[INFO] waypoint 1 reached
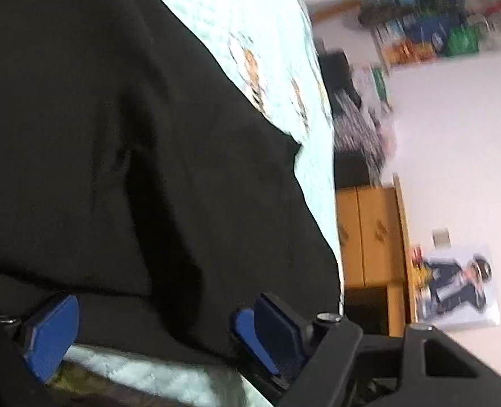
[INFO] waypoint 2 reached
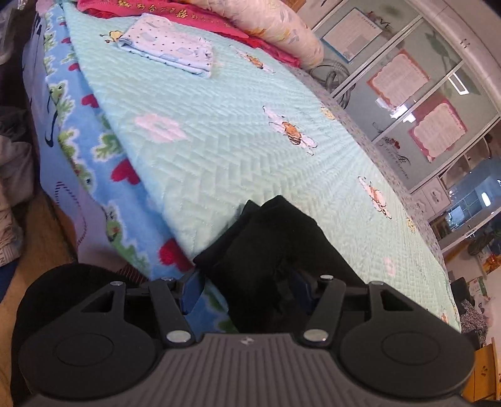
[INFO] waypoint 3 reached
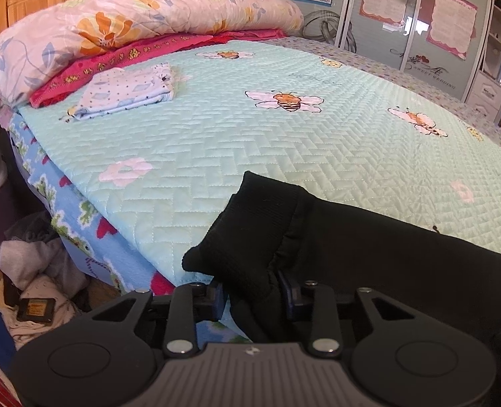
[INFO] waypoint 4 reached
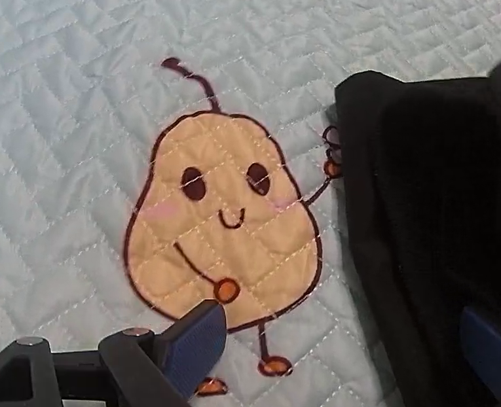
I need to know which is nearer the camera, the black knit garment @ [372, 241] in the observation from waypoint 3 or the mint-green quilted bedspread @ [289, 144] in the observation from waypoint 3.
Between the black knit garment @ [372, 241] in the observation from waypoint 3 and the mint-green quilted bedspread @ [289, 144] in the observation from waypoint 3, the one that comes first in depth is the black knit garment.
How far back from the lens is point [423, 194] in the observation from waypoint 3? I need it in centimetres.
The picture puts point [423, 194] in the observation from waypoint 3 at a depth of 25.3 cm.
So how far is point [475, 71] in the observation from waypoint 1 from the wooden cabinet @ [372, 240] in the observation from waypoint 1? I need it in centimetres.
Between point [475, 71] in the observation from waypoint 1 and the wooden cabinet @ [372, 240] in the observation from waypoint 1, the distance is 168.9 cm.
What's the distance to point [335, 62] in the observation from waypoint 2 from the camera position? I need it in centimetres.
From the look of it, point [335, 62] in the observation from waypoint 2 is 199.4 cm from the camera.
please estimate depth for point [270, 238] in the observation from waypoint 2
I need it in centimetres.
The camera sees point [270, 238] in the observation from waypoint 2 at a depth of 16.3 cm.
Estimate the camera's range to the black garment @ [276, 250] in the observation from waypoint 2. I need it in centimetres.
The camera's distance to the black garment @ [276, 250] in the observation from waypoint 2 comes out to 16.1 cm.
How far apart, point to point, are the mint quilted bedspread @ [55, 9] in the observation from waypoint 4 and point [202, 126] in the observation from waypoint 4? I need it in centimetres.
The mint quilted bedspread @ [55, 9] in the observation from waypoint 4 and point [202, 126] in the observation from waypoint 4 sit about 10.6 cm from each other.
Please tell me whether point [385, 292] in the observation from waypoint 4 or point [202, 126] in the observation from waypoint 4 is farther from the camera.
Seen from the camera, of point [385, 292] in the observation from waypoint 4 and point [202, 126] in the observation from waypoint 4 the further one is point [202, 126] in the observation from waypoint 4.
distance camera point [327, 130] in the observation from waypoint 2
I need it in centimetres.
The camera sees point [327, 130] in the observation from waypoint 2 at a depth of 66.5 cm.
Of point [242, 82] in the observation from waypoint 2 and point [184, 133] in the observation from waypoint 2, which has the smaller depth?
Between point [242, 82] in the observation from waypoint 2 and point [184, 133] in the observation from waypoint 2, the one that comes first in depth is point [184, 133] in the observation from waypoint 2.
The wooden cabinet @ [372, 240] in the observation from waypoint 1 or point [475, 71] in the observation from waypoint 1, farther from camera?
As for the wooden cabinet @ [372, 240] in the observation from waypoint 1 and point [475, 71] in the observation from waypoint 1, the farther away is point [475, 71] in the observation from waypoint 1.
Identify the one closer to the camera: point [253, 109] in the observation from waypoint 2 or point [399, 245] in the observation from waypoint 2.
Looking at point [253, 109] in the observation from waypoint 2 and point [399, 245] in the observation from waypoint 2, the camera sits closer to point [253, 109] in the observation from waypoint 2.
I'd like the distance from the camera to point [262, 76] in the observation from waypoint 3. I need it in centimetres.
Looking through the camera, point [262, 76] in the observation from waypoint 3 is about 51.4 cm away.
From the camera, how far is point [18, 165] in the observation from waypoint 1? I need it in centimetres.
Point [18, 165] in the observation from waypoint 1 is at a depth of 12.0 cm.
